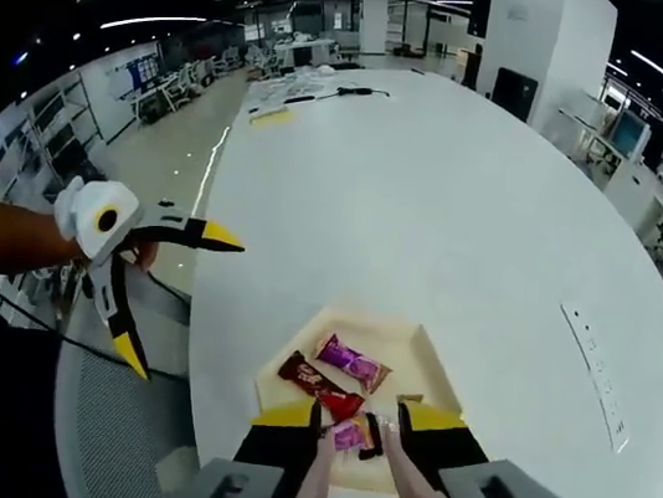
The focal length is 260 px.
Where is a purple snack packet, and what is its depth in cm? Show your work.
Location: (368, 371)
Endpoints: (320, 341), (381, 382)
Size in pixels = √((381 − 320)² + (382 − 341)²) = 73 px
True size ≈ 8.4 cm
Distance = focal length × true size ÷ size in pixels = 260 × 8.4 ÷ 73 = 29.9 cm
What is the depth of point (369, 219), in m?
0.432
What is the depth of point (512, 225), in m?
0.444
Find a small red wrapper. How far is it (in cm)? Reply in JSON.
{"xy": [343, 404], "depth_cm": 26.0}
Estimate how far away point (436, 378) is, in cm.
27.4
